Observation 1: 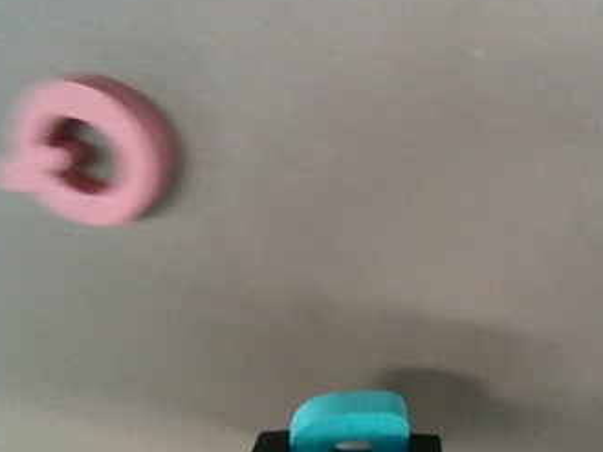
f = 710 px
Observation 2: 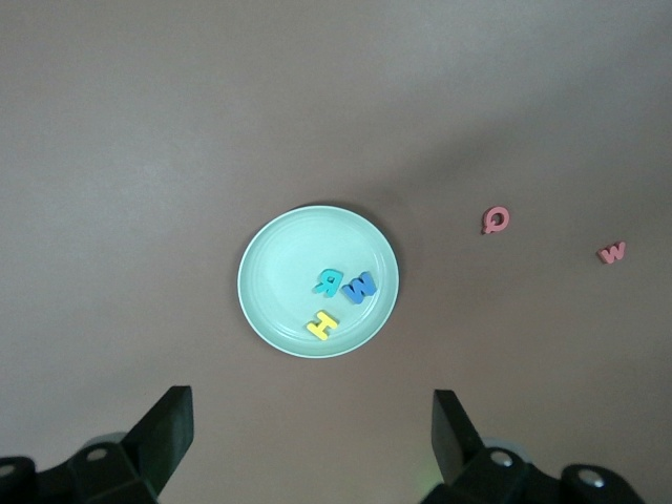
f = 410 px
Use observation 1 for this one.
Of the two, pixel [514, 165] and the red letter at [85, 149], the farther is the red letter at [85, 149].
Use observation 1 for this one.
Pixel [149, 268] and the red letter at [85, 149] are 3.1 cm apart.
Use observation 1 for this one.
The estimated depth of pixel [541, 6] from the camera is 12.4 cm.
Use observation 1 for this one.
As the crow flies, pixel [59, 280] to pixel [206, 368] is 4.2 cm.
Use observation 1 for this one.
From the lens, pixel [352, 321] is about 16.5 cm away.
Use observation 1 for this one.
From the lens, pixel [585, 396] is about 15.6 cm away.
